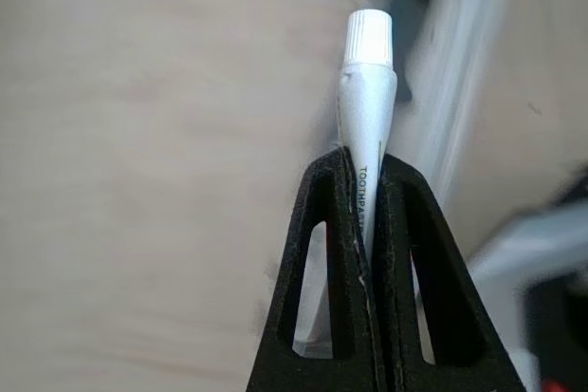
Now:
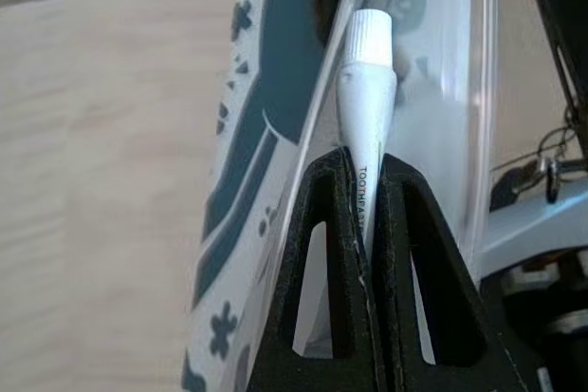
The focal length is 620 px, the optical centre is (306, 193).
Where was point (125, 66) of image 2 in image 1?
[181, 35]
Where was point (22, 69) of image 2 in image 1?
[79, 29]
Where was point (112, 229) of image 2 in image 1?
[149, 206]
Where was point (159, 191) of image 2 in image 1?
[201, 172]
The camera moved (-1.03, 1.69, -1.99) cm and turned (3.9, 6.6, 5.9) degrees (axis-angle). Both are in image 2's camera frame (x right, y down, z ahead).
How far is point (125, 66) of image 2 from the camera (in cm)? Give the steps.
In image 1: (181, 35)
Lens distortion: small
With the camera's turn undone = (181, 35) rotated by (-3.9, -6.6, -5.9) degrees = (93, 92)
Parallax in x = 93 − 125 = -32 px
Pixels from centre = 93 − 306 = -213 px
Depth = (focal length × move right − pixels from centre × move ahead) / parallax = (620 × (-1.03) − (-213) × (-1.99)) / (-32) = (-638.6 − 423.87) / (-32) = -1062.47 / (-32) = 33.2 cm
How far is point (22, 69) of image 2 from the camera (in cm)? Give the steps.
In image 1: (79, 29)
Lens distortion: small
With the camera's turn undone = (79, 29) rotated by (-3.9, -6.6, -5.9) degrees = (-16, 95)
Parallax in x = -16 − 22 = -38 px
Pixels from centre = -16 − 306 = -322 px
Depth = (focal length × move right − pixels from centre × move ahead) / parallax = (620 × (-1.03) − (-322) × (-1.99)) / (-38) = (-638.6 − 640.78) / (-38) = -1279.38 / (-38) = 33.7 cm
